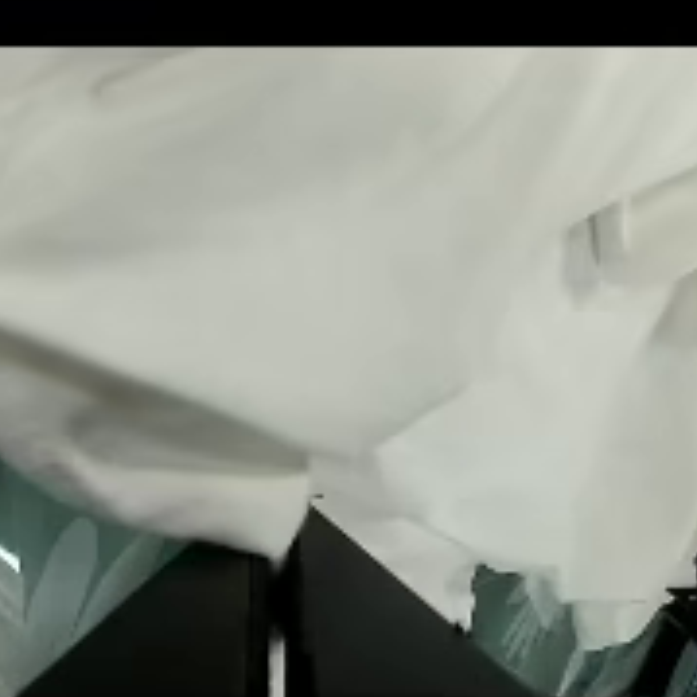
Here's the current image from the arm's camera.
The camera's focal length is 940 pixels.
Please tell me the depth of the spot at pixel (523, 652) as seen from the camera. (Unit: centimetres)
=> Approximately 45.1 centimetres.
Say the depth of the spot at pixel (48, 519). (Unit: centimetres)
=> Depth: 17.2 centimetres.
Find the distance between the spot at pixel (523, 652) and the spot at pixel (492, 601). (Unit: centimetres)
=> About 7.9 centimetres apart.
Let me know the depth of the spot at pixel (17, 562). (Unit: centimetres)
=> It's roughly 17.0 centimetres from the lens.
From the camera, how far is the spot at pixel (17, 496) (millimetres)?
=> Looks like 164 millimetres.
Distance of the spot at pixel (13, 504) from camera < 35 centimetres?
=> Yes
